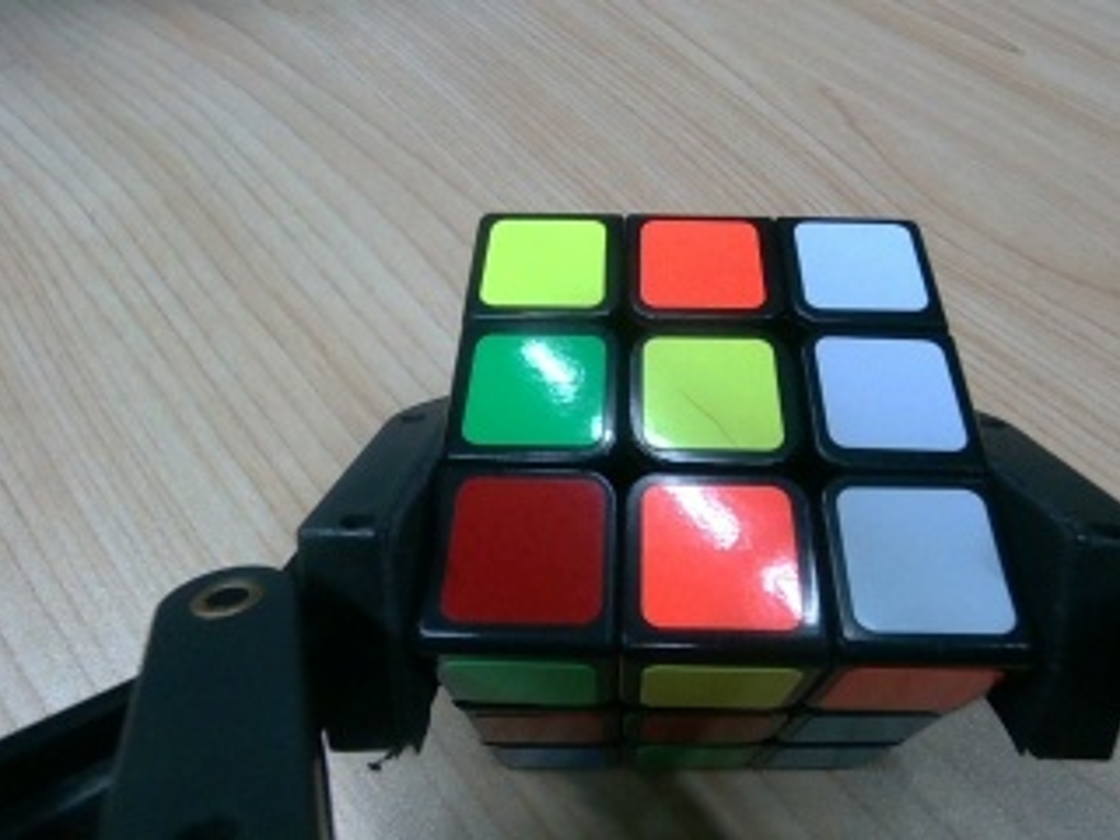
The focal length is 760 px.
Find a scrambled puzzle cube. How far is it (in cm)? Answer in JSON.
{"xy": [722, 596], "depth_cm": 6.3}
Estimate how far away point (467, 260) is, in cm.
16.8
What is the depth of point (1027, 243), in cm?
17.3
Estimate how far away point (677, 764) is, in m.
0.109
